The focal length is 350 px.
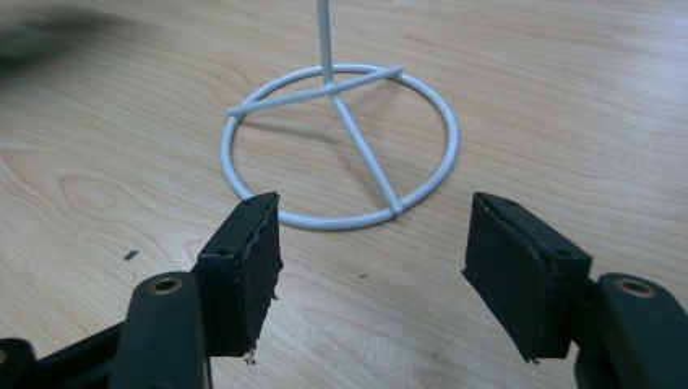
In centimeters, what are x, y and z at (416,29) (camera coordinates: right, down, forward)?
(5.8, -13.1, 27.7)

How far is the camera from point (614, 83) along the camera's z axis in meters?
0.221

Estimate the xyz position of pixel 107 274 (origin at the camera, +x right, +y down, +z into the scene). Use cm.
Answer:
(-10.6, 3.6, 15.8)

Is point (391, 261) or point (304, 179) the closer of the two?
point (391, 261)

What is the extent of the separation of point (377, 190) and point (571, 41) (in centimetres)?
20.0

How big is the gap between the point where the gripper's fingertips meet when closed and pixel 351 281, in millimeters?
47

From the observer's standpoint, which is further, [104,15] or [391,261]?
[104,15]

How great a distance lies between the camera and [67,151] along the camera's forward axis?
8.34 inches

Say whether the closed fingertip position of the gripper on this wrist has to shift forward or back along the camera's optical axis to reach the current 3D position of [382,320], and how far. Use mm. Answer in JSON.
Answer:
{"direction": "forward", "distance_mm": 26}

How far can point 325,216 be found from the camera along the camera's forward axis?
171mm

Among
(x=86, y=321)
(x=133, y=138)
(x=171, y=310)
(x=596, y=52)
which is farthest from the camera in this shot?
(x=596, y=52)

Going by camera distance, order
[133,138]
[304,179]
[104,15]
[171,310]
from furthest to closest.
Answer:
1. [104,15]
2. [133,138]
3. [304,179]
4. [171,310]

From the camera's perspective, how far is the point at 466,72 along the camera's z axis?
238 millimetres

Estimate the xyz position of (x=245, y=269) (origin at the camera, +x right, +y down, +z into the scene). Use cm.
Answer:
(-2.0, 1.5, 7.2)

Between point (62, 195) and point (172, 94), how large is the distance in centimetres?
9.3

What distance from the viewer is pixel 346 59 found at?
0.256 metres

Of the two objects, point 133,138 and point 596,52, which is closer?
point 133,138

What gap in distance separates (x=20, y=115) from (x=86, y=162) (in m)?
0.084

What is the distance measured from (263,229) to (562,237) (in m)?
0.067

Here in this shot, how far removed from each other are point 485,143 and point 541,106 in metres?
0.050

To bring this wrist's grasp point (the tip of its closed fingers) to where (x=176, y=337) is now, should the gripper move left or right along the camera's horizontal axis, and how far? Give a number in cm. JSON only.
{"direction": "left", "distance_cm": 3.5}

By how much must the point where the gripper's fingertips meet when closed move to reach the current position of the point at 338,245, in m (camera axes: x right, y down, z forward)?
(-0.011, 0.015, 0.048)

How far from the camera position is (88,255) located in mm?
165

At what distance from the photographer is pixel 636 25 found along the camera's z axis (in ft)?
0.861

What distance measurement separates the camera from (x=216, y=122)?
22.1cm

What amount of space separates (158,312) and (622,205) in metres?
0.194

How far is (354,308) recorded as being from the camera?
0.466ft
